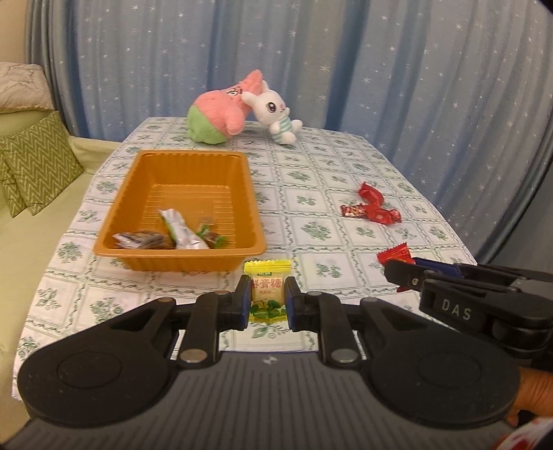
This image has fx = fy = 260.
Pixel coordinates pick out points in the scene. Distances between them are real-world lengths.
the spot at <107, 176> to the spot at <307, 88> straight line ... 70 centimeters
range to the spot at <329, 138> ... 83 centimeters
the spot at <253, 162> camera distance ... 60 centimeters
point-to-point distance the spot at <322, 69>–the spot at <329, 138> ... 24 centimeters
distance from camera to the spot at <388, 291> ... 36 centimeters
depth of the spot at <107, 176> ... 47 centimeters
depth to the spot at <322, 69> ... 76 centimeters
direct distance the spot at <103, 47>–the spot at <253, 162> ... 103 centimeters
